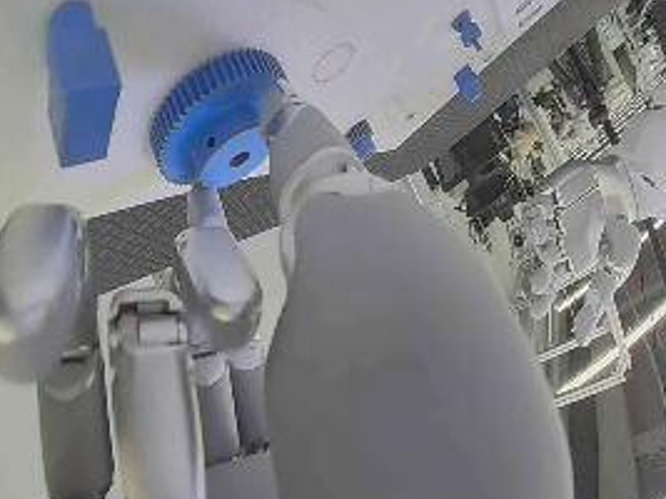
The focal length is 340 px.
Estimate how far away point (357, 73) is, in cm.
17.8
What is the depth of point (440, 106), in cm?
35.4
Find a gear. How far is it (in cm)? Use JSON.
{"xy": [223, 123], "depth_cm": 11.6}
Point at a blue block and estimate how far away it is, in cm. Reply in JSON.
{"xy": [83, 81], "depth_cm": 5.4}
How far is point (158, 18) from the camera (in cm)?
8.0
